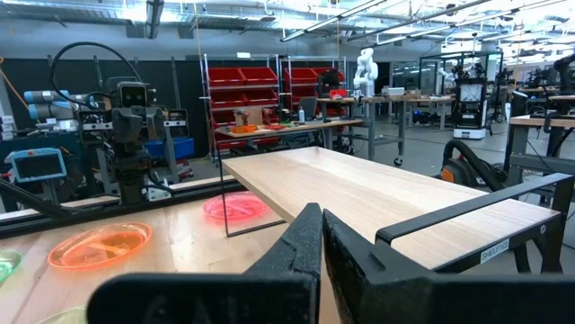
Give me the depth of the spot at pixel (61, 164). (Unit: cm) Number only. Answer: 214.8
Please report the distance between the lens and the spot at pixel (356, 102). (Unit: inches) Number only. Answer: 137.5
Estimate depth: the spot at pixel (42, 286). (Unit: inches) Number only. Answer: 16.4
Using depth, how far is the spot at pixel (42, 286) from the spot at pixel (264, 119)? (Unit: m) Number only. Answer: 3.115
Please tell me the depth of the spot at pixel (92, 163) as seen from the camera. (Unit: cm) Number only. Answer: 244.1
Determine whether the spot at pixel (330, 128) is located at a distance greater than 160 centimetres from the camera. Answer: Yes.
